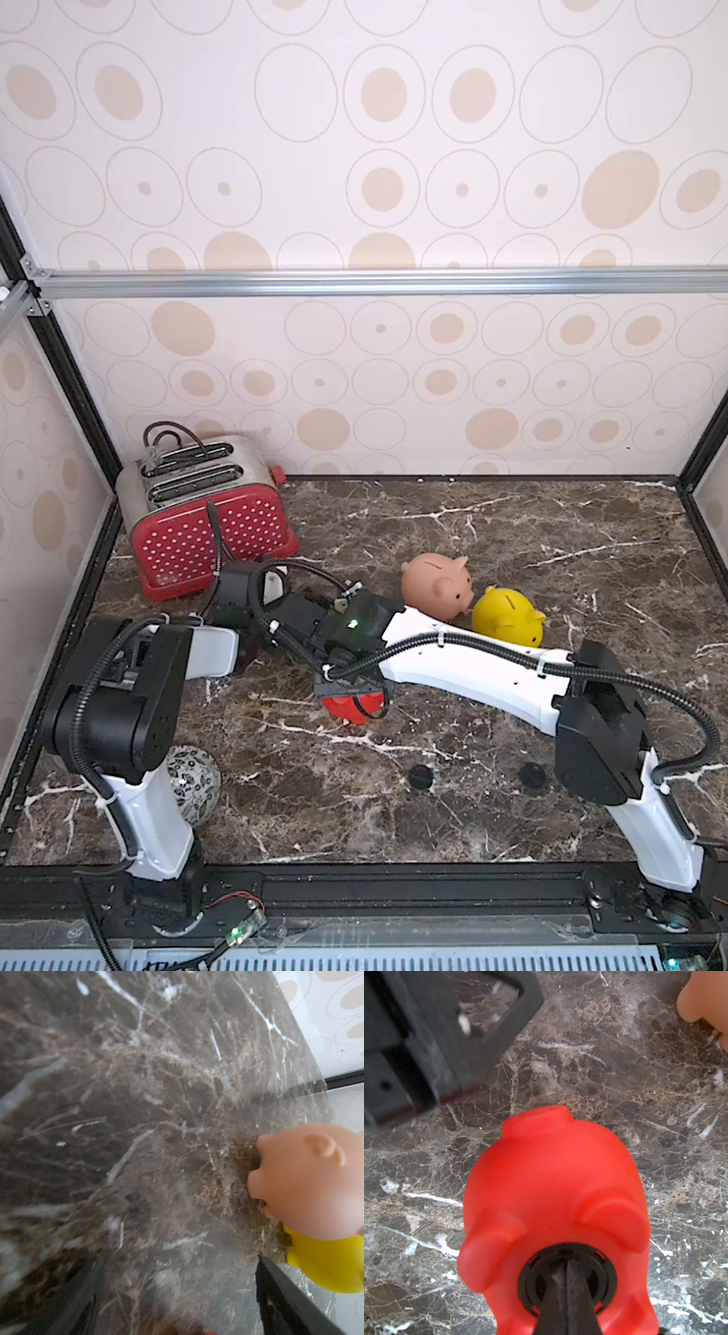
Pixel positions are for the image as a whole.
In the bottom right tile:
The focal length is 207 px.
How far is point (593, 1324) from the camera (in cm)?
6.1
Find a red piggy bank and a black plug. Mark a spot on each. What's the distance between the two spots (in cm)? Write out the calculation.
Red piggy bank: at (553, 1188), depth: about 8.1 cm
Black plug: at (605, 1278), depth: about 8.7 cm
Difference in the image plane: about 4.2 cm
Depth difference = 8.7 - 8.1 = 0.6 cm
Distance = sqrt(difference in the image plane^2 + depth difference^2) = sqrt(4.2^2 + 0.6^2) = 4.2 cm
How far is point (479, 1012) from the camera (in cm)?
17.7
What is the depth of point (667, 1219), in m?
0.186
